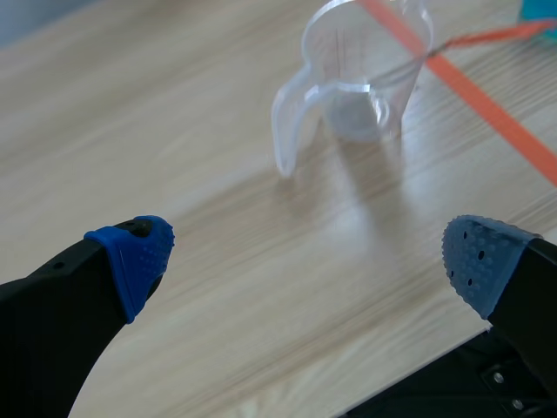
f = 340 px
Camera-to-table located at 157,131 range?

The table located at 157,131 sits about 36.3 cm away.

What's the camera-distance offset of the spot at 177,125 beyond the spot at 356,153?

Just about 5.3 cm.

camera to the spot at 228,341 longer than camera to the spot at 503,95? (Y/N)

N

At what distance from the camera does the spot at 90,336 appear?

Around 7.9 cm.

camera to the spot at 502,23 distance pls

The depth is 33.7 cm.

